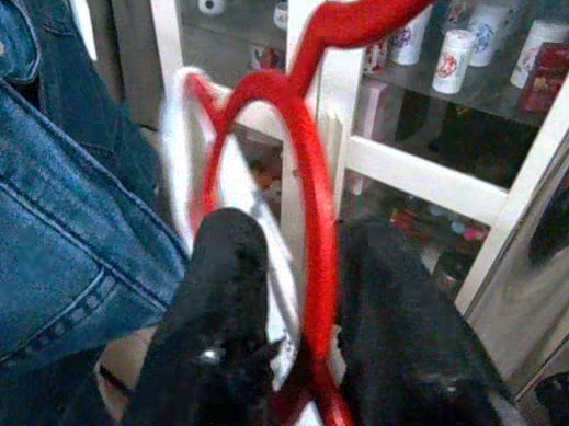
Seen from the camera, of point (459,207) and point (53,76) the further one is point (459,207).
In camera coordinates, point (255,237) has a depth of 0.081 metres.
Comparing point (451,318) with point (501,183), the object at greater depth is point (501,183).
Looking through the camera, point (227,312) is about 0.065 metres away.
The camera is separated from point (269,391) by 0.067 metres.
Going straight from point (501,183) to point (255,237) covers 0.647 metres.
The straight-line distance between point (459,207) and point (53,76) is 0.601 metres.
